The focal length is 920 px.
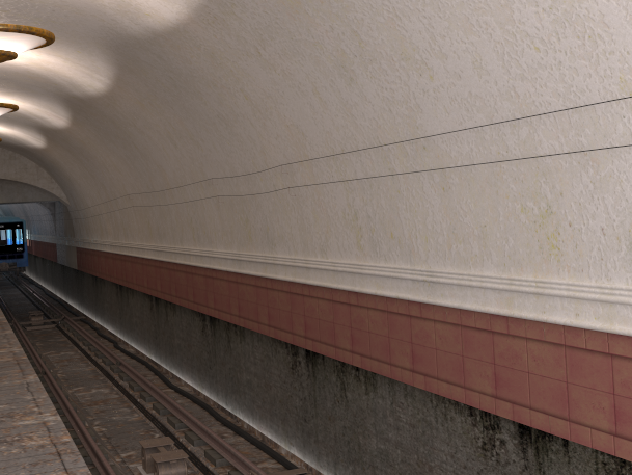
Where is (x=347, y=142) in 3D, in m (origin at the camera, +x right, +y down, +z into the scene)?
(0.26, -0.78, 7.57)

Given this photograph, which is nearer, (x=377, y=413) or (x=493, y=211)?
(x=493, y=211)

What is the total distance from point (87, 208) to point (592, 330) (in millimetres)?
19783

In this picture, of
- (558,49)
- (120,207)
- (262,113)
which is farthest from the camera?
(120,207)

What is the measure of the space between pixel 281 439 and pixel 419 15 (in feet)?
21.1

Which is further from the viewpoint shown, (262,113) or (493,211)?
(262,113)

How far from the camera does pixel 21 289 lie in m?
39.8

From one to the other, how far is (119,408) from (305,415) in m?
5.16

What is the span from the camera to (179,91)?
1057 cm

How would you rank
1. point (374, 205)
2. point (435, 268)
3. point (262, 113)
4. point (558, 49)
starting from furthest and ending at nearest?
point (262, 113) → point (374, 205) → point (435, 268) → point (558, 49)

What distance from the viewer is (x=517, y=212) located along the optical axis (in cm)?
560

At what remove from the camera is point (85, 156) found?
750 inches

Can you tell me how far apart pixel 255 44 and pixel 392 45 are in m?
2.07

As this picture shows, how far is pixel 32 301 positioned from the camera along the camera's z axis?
34230 millimetres

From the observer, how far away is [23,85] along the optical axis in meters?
14.7

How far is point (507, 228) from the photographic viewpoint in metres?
5.74

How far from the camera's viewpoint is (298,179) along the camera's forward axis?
895cm

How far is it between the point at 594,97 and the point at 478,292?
192cm

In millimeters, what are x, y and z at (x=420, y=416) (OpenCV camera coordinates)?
(836, 1420, 7357)

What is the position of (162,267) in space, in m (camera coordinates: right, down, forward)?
(-2.63, 0.51, 15.93)

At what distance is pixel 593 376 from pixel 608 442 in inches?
14.1

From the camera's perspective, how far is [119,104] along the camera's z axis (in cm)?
1307
